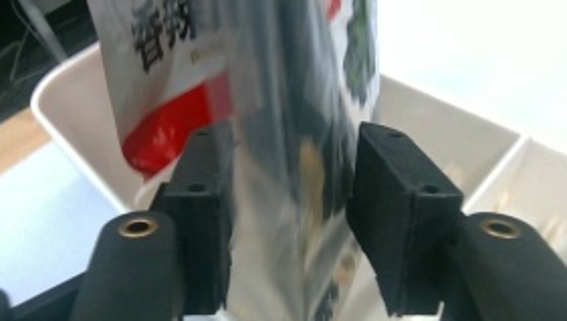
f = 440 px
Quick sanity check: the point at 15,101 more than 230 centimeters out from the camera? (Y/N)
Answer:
N
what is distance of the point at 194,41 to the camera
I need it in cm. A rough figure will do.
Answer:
Its depth is about 21 centimeters.
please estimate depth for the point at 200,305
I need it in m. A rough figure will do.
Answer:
Looks like 0.09 meters.
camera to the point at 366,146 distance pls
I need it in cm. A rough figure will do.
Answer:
The depth is 10 centimeters.
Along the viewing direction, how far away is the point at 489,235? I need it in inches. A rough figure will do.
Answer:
Roughly 3 inches from the viewpoint.
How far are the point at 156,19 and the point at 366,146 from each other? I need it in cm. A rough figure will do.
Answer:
12 centimeters or so.
